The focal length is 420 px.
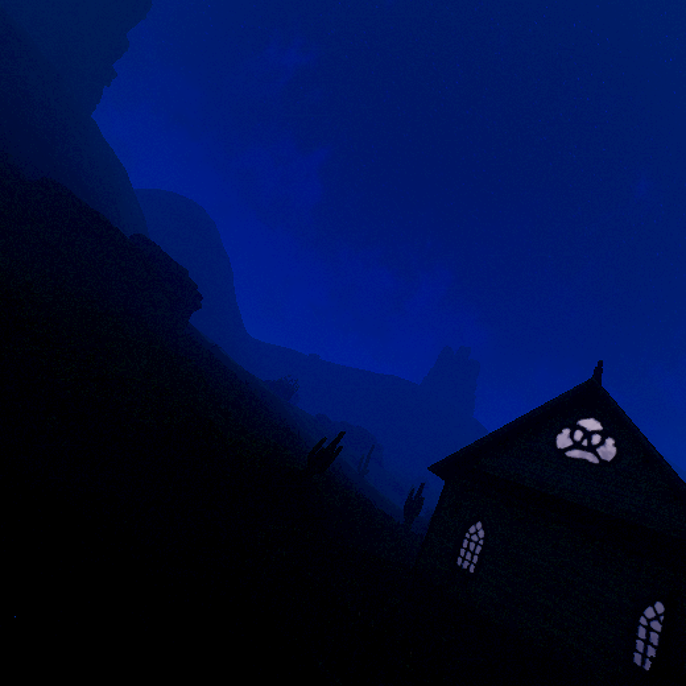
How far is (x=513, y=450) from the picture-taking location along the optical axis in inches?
690

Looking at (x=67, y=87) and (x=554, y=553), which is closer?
(x=554, y=553)

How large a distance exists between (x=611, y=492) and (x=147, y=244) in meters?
44.3

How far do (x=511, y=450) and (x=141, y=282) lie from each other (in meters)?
31.0

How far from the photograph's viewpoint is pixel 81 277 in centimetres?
2685

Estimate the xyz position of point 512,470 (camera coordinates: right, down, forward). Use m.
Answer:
(6.90, 5.14, 17.15)

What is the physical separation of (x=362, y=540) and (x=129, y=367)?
14.5 meters

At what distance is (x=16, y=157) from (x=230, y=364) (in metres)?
30.0

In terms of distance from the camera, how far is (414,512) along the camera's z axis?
31.1 m

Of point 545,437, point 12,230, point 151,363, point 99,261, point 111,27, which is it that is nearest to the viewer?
point 545,437

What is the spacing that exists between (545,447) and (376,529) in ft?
40.5

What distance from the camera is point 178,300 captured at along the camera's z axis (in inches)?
1615

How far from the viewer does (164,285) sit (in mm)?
39394

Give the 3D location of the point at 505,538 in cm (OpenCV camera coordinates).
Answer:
(614, 732, 1602)

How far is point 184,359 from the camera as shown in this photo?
90.5ft

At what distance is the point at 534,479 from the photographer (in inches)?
646

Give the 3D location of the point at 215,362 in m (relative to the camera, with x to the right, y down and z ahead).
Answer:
(-11.84, 1.74, 40.23)

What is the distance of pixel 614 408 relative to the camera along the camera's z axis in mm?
15076

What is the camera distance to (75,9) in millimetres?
58096

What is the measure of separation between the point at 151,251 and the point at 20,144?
54.1 ft

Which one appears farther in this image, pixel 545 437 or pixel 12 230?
pixel 12 230

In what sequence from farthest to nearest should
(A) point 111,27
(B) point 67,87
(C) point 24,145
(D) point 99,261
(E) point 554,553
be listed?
(A) point 111,27 > (B) point 67,87 > (C) point 24,145 > (D) point 99,261 > (E) point 554,553

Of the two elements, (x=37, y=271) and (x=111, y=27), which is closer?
(x=37, y=271)
